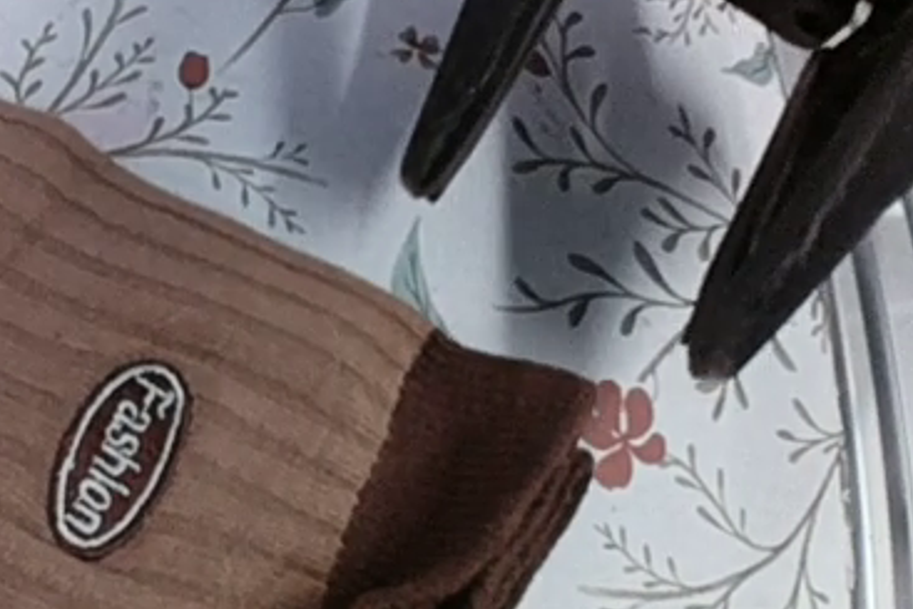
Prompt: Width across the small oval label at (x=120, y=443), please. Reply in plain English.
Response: To fit around the small oval label at (x=120, y=443), the fingers should spread 1.3 centimeters.

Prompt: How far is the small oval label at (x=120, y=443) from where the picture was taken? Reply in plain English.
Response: The range from the camera to the small oval label at (x=120, y=443) is 10.2 centimeters.

